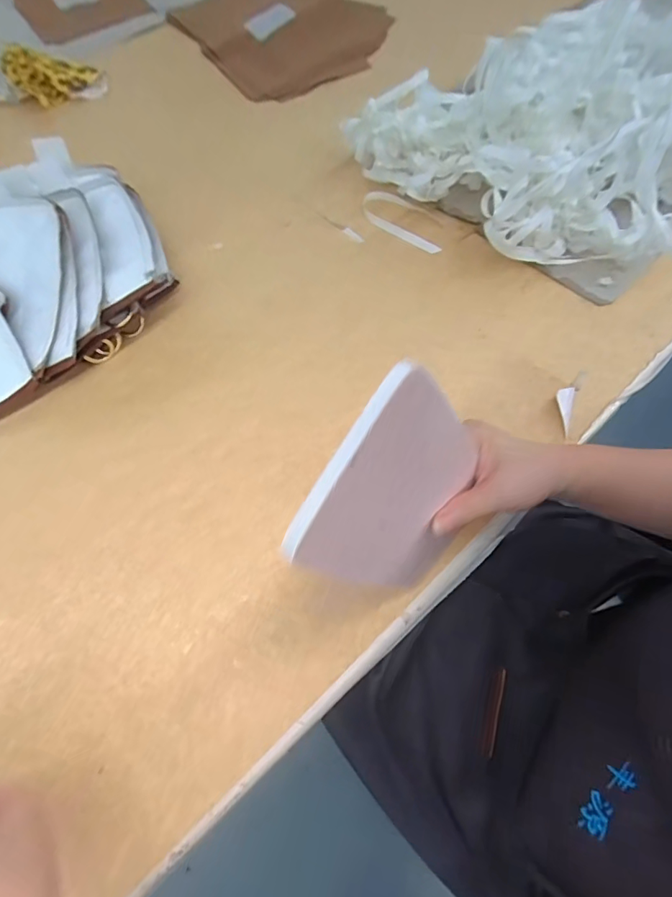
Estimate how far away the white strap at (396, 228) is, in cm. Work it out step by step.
Edge pixels: (363, 209), (441, 249)
Actual size ≈ 10.4 cm
Apparent size = √((441 − 363)² + (249 − 209)²) = 88 px
Focal length ≈ 460 px
Distance = focal length × actual size / apparent size = 460 × 10.4 / 88 = 54.4 cm
